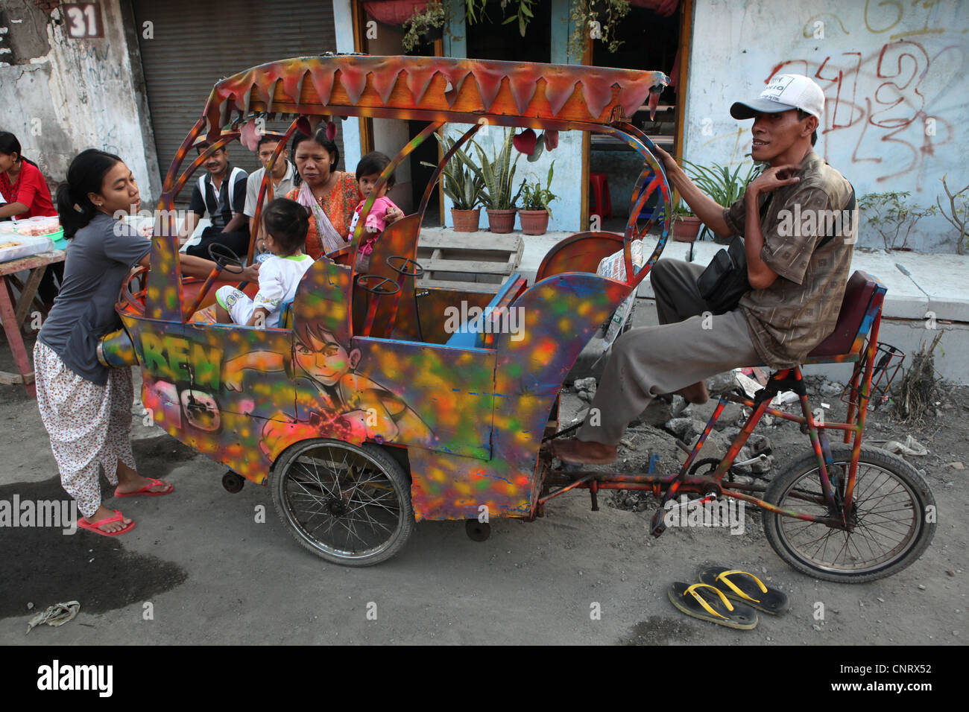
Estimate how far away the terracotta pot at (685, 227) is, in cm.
610.2
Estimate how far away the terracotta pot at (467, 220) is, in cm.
665.6
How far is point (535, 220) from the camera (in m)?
6.660
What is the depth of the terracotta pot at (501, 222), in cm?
658.2
